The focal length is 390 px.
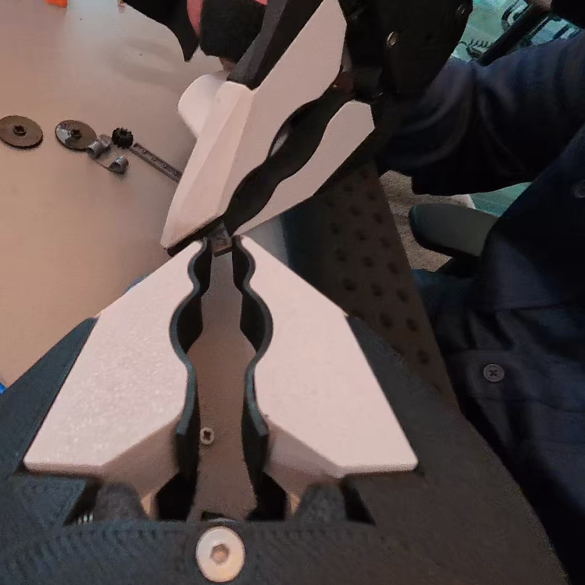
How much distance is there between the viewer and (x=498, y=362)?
13.78 inches

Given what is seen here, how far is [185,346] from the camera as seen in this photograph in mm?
102

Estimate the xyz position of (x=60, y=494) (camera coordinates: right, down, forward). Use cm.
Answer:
(-3.6, 3.0, 5.4)

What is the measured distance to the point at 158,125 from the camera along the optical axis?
0.260m

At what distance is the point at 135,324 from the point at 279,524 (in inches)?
2.15

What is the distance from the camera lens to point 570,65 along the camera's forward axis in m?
0.368

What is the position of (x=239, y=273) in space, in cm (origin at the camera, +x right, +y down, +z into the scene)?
(-1.9, -0.6, 12.1)

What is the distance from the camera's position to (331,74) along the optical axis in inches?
5.79

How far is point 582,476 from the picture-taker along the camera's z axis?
29.9cm

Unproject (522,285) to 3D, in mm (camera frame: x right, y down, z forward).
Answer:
(188, -8, 379)

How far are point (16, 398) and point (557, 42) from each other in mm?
484

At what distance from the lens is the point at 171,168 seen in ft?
0.805

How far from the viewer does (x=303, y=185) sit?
0.169 metres

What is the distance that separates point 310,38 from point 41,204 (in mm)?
157

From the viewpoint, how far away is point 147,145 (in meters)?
0.247
